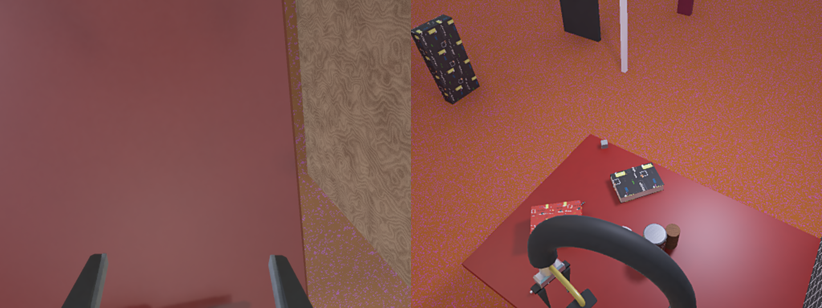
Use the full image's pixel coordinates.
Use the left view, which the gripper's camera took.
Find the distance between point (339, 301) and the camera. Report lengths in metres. It's roughly 1.152 m from the lens.
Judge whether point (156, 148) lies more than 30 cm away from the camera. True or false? false
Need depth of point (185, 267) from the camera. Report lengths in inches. Roughly 10.1 in.
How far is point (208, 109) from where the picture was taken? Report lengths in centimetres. 21.8 cm, roughly.
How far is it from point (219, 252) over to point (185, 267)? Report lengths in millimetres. About 24 mm apart.
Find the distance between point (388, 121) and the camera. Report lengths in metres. Roughly 0.570 m from the viewpoint.
